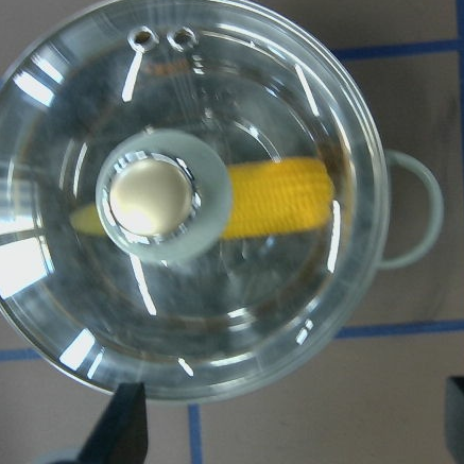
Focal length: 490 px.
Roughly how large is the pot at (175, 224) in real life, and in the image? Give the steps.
True size ≈ 24.7 cm
Edge pixels: (21, 332), (334, 58)
Apparent size = √((334 - 21)² + (332 - 58)²) = 416 px
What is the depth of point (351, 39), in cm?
40.7
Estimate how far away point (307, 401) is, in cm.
41.7
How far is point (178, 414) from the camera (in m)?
0.422
